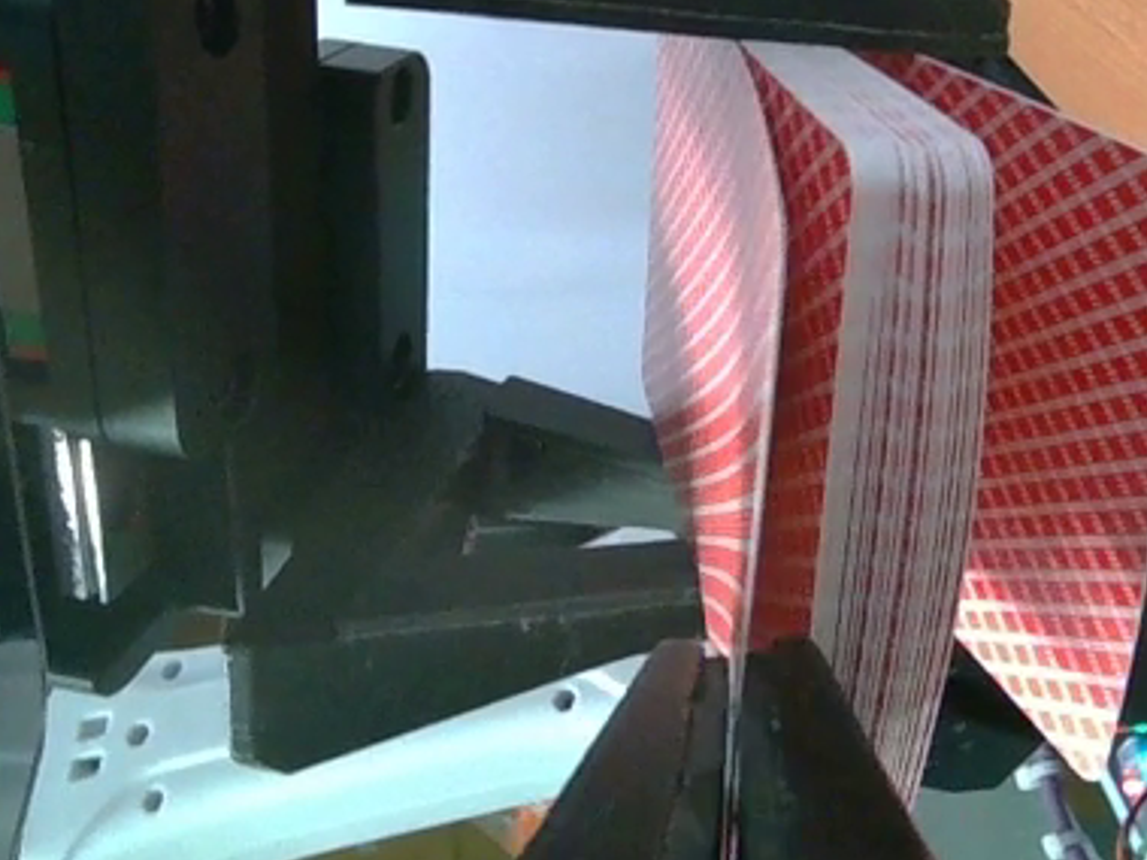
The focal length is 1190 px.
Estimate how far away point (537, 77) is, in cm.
55.8
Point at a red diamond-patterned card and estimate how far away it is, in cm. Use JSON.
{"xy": [1081, 231], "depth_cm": 9.6}
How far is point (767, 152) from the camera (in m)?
0.101
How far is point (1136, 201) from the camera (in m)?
0.090
